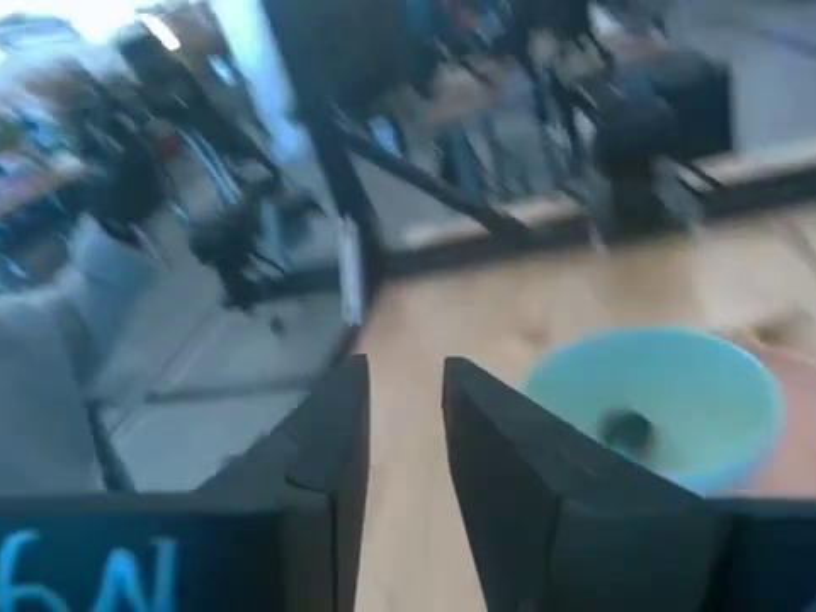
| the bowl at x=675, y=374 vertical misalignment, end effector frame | 12.5 cm down. |
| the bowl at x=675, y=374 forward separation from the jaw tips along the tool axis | 25.1 cm. |
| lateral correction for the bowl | 21.8 cm right. |
